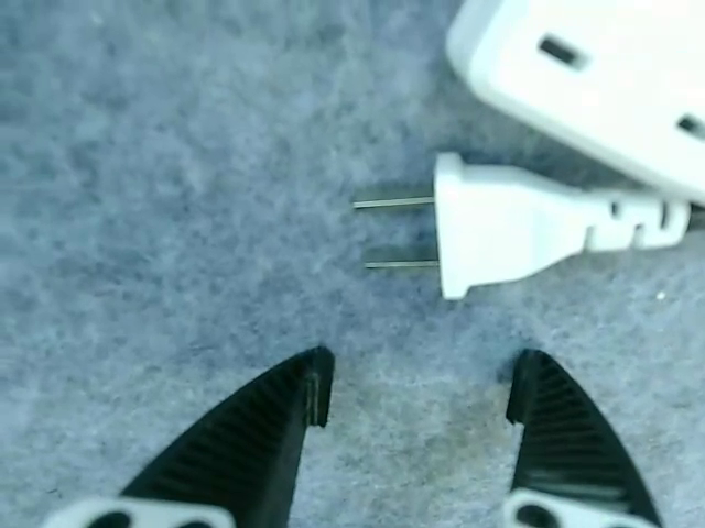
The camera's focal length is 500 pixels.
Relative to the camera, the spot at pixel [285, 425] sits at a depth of four inches.
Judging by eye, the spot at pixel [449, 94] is four inches from the camera.
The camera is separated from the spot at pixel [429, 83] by three inches.
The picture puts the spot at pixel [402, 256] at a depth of four inches.
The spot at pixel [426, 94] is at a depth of four inches.
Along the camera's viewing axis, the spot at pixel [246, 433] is four inches out.
